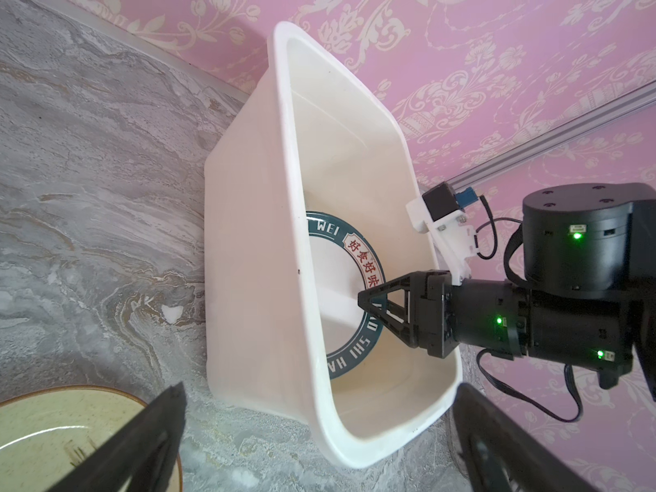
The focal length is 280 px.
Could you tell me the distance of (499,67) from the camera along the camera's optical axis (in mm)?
502

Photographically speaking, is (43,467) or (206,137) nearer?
(43,467)

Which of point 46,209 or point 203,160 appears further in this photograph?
point 203,160

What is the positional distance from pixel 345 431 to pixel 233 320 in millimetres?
128

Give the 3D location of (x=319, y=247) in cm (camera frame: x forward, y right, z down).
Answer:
(33.5, -1.2, 0.1)

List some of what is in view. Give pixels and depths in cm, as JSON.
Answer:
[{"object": "cream plate", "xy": [14, 443], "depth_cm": 19.1}]

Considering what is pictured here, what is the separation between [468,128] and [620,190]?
0.531 metres

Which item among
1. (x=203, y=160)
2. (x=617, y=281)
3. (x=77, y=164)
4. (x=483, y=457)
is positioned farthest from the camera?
(x=203, y=160)

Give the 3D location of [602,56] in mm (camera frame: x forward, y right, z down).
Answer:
(511, 497, -322)

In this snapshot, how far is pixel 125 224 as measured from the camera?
282mm

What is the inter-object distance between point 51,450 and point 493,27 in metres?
0.692

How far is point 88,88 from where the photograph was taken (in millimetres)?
293

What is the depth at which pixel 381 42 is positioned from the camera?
1.403 ft

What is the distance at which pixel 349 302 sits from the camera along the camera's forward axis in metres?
0.336

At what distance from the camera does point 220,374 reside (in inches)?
10.18

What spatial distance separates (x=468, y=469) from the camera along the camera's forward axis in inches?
3.48

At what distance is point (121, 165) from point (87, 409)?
222 millimetres

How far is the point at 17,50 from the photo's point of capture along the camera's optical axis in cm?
25.9
